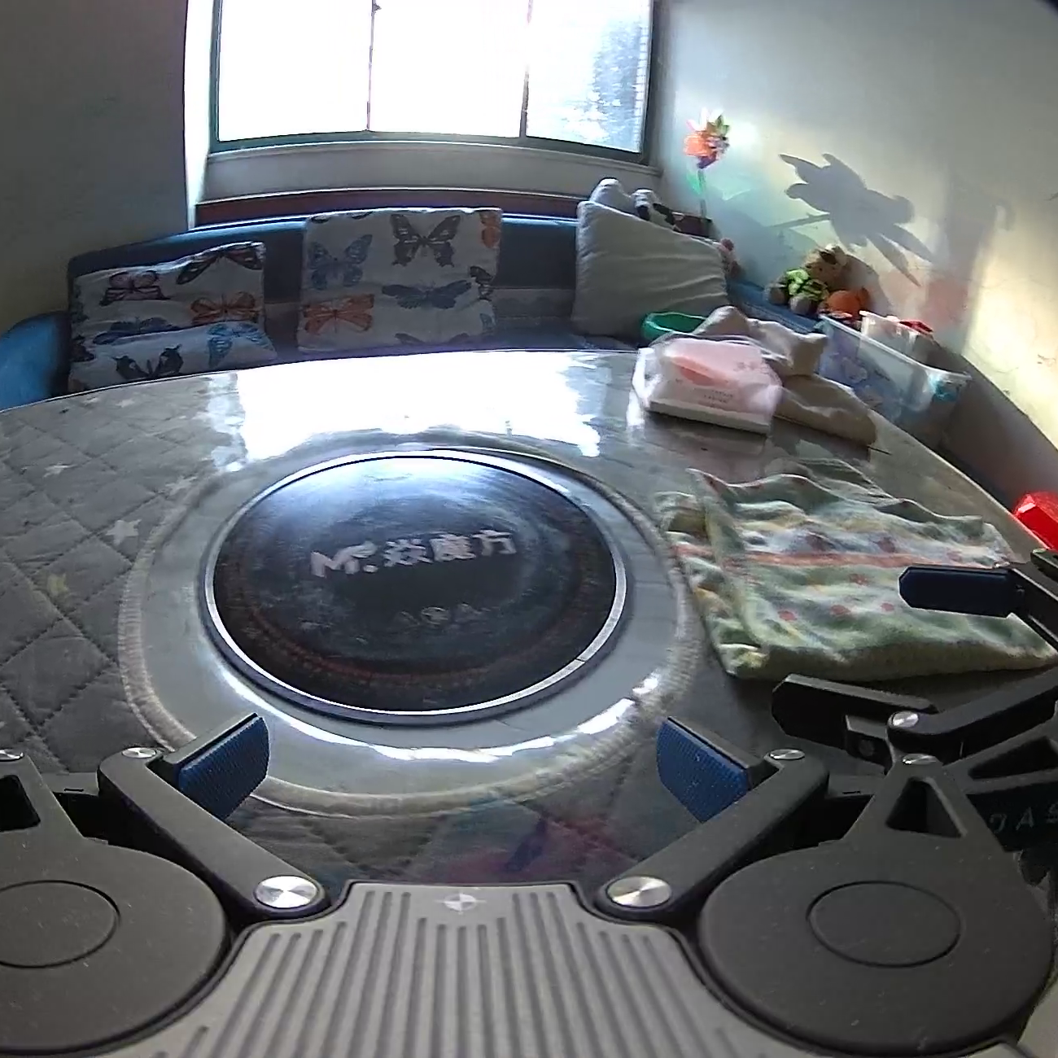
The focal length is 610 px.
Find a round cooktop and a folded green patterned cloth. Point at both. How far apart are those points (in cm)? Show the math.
Round cooktop: at (416, 587), depth: about 32.2 cm
Folded green patterned cloth: at (843, 587), depth: about 30.0 cm
Gap in the image plane: about 24.3 cm
Depth gap = 32.2 - 30.0 = 2.2 cm
Distance = sqrt(gap in the image plane^2 + depth gap^2) = sqrt(24.3^2 + 2.2^2) = 24.4 cm
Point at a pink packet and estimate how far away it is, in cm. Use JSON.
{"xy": [709, 383], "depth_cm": 49.9}
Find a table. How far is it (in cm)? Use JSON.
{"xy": [13, 530], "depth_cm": 34.0}
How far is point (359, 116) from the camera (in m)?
2.096
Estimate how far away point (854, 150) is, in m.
1.353
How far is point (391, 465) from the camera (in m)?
0.425
